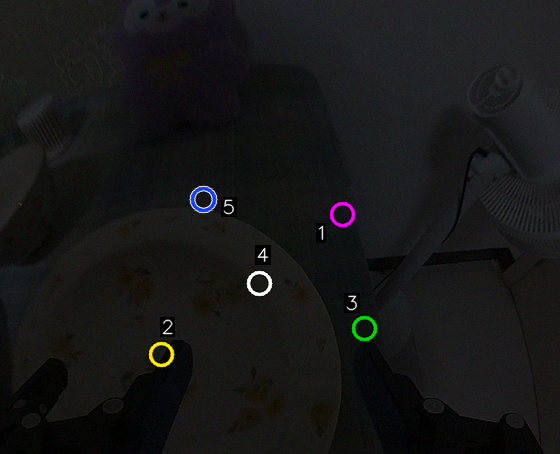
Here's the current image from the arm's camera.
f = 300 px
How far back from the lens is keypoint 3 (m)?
0.171 metres
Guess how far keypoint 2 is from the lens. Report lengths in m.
0.160 metres
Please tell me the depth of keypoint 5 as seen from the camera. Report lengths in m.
0.233 metres
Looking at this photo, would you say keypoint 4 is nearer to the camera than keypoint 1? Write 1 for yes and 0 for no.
1
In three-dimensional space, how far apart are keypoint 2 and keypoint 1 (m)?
0.160 metres
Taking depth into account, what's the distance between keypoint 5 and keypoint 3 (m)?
0.154 metres
